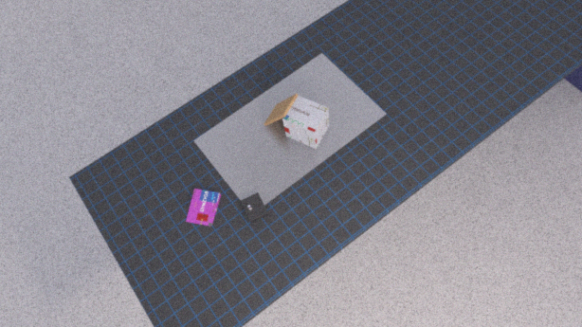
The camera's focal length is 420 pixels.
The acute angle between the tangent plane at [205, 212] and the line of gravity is 81°.
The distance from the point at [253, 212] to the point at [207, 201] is 126 millimetres.
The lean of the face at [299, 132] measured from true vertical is 0°.
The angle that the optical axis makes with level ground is 63°.
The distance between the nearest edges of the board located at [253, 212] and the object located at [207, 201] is 58 millimetres.
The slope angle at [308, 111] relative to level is 0°.
